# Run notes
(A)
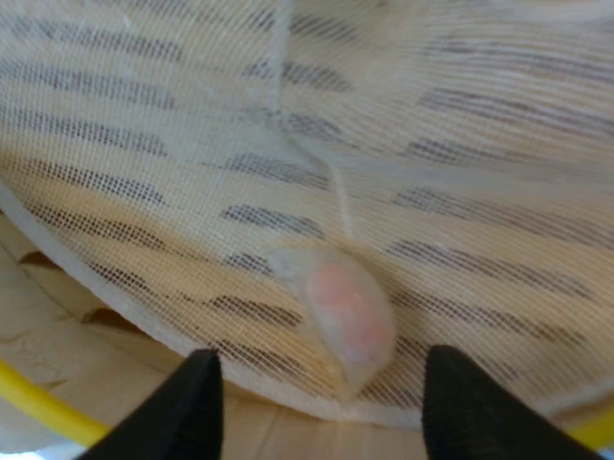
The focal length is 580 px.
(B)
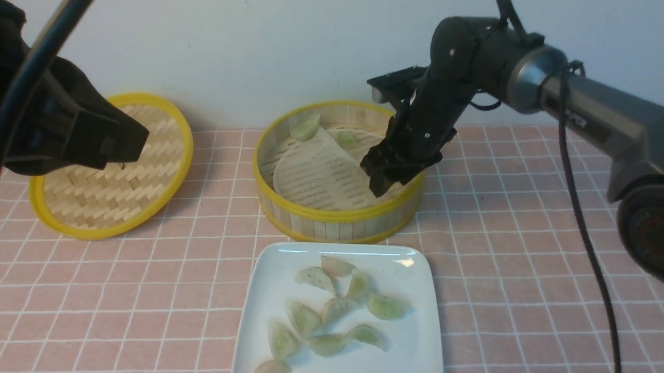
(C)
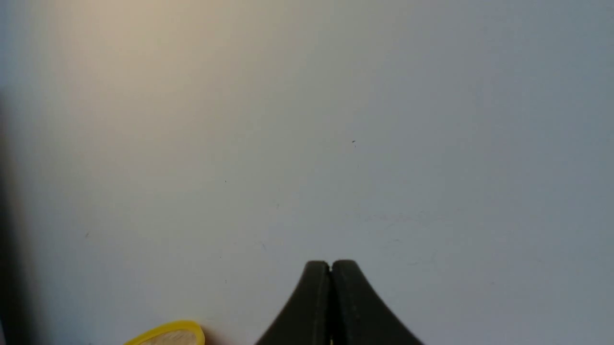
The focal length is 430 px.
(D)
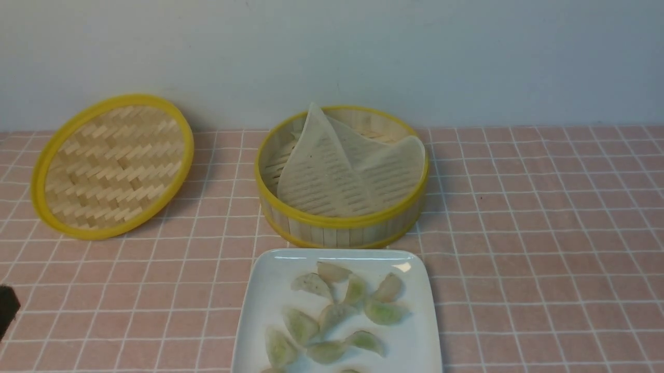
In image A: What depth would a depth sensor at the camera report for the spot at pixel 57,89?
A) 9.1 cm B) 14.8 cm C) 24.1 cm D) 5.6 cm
B
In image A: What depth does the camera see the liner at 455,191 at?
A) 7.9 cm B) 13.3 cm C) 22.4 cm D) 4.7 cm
B
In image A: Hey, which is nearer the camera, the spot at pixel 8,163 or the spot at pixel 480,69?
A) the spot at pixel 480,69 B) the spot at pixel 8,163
A
